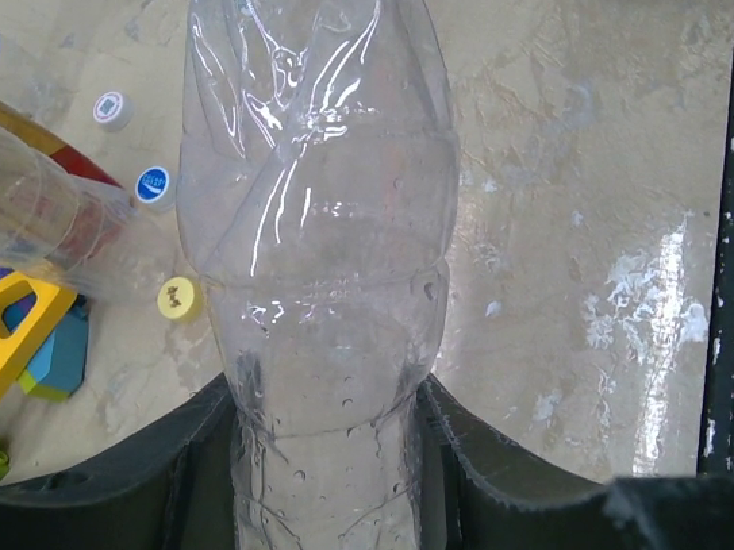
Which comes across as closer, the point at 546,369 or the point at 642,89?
the point at 546,369

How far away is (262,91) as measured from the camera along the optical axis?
0.280 ft

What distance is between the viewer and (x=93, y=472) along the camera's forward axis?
0.075 m

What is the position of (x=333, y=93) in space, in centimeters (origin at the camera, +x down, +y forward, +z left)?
(-2.8, 8.1, 0.5)

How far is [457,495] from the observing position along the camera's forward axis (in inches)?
2.84

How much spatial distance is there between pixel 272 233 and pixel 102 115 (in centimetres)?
41.2

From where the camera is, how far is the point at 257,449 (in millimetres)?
94

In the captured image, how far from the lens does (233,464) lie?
0.112 meters

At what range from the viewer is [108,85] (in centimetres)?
44.5

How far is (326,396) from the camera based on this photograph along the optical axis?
0.088m

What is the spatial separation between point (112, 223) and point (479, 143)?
0.750 ft

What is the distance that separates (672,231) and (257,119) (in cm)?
27.2

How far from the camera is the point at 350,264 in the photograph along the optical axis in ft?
0.276

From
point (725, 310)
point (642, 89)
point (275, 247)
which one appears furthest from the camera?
point (642, 89)

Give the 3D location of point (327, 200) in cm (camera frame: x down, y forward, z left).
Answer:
(-1.1, 8.2, 0.6)

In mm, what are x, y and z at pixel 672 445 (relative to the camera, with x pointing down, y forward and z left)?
(83, 255, -150)

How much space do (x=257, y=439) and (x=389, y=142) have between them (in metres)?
0.057

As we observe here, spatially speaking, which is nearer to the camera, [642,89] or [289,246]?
[289,246]

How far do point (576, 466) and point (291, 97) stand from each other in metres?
0.250

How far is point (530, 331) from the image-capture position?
29.0 cm

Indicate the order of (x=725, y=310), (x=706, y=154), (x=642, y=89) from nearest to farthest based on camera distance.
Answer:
(x=725, y=310)
(x=706, y=154)
(x=642, y=89)

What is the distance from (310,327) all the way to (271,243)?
0.015m

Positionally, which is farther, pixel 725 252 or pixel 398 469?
pixel 725 252
